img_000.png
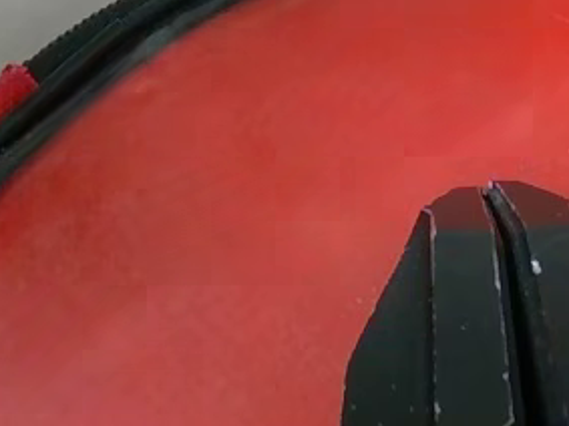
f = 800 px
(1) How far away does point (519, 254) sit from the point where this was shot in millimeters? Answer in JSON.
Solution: {"estimate_mm": 77}
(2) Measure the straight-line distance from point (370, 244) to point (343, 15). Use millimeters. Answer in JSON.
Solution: {"estimate_mm": 39}
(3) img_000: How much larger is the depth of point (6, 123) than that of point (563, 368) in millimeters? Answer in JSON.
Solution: {"estimate_mm": 56}
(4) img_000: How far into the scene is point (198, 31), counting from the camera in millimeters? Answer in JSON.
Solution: {"estimate_mm": 126}
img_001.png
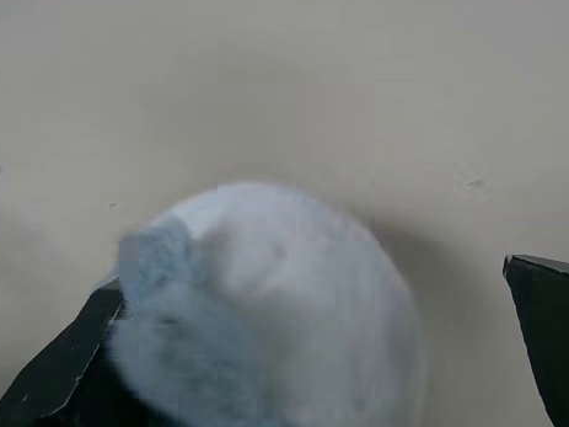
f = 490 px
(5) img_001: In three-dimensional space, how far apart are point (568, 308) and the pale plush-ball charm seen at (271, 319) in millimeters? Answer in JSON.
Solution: {"estimate_mm": 50}
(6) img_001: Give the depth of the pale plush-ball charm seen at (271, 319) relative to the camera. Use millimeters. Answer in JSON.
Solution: {"estimate_mm": 71}
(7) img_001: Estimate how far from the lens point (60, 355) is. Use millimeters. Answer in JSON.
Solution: {"estimate_mm": 64}
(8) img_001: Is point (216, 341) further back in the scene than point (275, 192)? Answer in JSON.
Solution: {"estimate": false}
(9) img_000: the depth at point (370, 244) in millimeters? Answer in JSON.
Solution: {"estimate_mm": 107}
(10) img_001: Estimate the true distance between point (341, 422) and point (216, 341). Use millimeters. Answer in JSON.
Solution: {"estimate_mm": 20}
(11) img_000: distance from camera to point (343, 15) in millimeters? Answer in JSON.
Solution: {"estimate_mm": 123}
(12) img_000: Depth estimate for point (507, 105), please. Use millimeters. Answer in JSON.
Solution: {"estimate_mm": 111}
